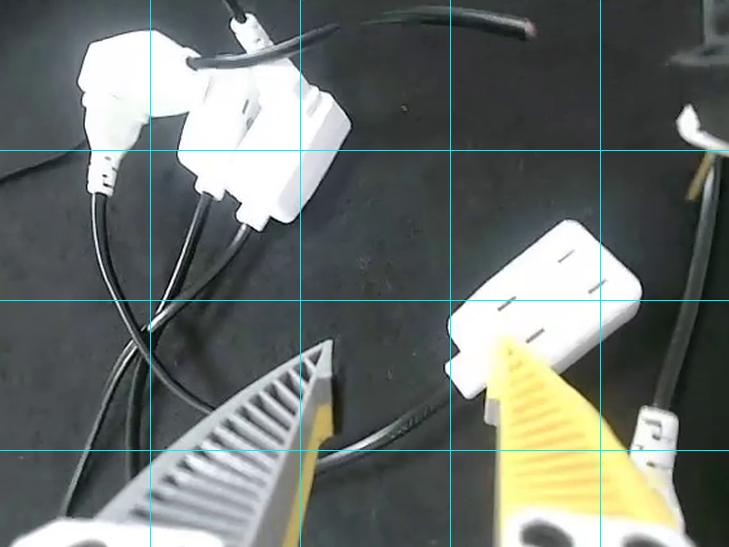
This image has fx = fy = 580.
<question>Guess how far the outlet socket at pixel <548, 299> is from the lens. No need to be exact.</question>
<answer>I'd estimate 7 inches.</answer>
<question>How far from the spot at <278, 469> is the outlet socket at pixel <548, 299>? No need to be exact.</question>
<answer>I'd say 4 inches.</answer>
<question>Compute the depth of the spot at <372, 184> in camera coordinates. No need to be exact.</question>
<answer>Looks like 9 inches.</answer>
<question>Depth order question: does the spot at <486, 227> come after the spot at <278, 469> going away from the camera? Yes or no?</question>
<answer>Yes</answer>
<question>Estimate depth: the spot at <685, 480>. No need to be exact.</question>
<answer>The spot at <685, 480> sits about 6 inches away.</answer>
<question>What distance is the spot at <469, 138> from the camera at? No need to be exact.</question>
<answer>8 inches or so.</answer>
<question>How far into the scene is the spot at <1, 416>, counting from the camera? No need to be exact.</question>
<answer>Roughly 10 inches from the viewpoint.</answer>
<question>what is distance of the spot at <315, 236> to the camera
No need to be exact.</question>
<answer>Somewhere near 9 inches.</answer>
